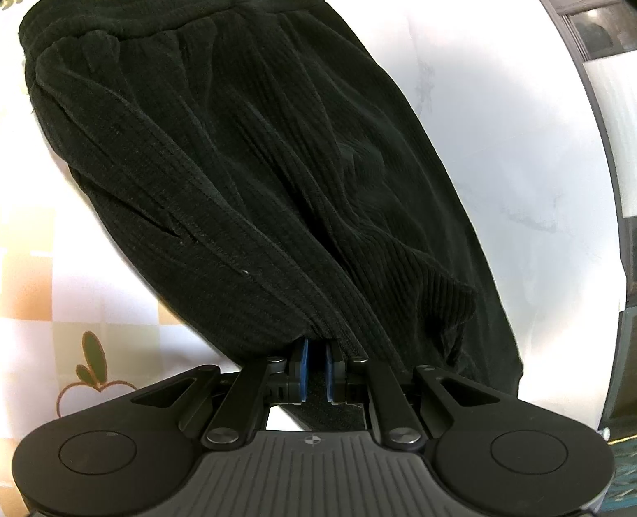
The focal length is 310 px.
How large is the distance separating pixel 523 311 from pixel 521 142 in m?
0.29

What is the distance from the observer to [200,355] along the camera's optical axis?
0.447 feet

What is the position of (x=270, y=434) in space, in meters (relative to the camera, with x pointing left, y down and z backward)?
(0.011, 0.038, -0.059)

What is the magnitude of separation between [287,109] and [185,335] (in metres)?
0.15

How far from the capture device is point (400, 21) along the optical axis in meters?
0.32

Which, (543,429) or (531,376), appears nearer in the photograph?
(543,429)

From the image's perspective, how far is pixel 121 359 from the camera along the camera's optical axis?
115 mm

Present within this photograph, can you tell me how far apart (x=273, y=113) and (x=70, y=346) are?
0.18 meters

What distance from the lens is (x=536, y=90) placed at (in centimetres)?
28.9

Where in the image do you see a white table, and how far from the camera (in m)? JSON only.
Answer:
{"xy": [504, 137], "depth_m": 0.359}

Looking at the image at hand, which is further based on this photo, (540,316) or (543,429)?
(540,316)

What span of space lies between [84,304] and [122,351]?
2.8 cm

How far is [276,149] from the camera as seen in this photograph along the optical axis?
17.2cm

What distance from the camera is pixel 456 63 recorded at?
328mm

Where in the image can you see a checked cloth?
(35, 281)

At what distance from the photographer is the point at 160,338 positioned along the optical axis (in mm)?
130

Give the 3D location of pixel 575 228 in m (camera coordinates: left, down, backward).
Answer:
(-0.400, -0.051, -0.353)

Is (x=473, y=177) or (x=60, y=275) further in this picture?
(x=473, y=177)

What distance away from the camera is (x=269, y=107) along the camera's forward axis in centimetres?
18.1
